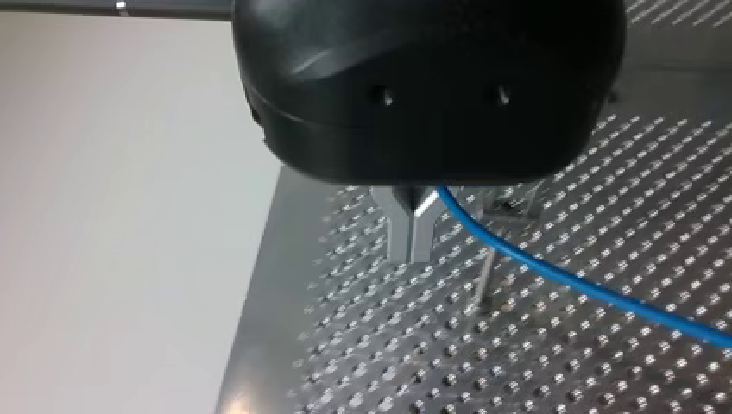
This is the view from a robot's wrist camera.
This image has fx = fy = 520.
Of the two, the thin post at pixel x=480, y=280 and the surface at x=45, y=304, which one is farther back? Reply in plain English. The surface at x=45, y=304 is more distant.
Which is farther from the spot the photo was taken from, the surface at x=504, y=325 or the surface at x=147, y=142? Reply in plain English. It's the surface at x=147, y=142.
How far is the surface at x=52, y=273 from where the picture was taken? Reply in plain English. About 16.8 in.
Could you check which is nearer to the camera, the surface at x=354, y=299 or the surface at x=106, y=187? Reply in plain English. Closer: the surface at x=354, y=299
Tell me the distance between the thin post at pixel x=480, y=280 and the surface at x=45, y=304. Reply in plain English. About 13.1 in apart.
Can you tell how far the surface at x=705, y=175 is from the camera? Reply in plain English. Approximately 16.8 in.
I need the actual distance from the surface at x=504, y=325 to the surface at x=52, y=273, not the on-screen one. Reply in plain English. roughly 14.1 in
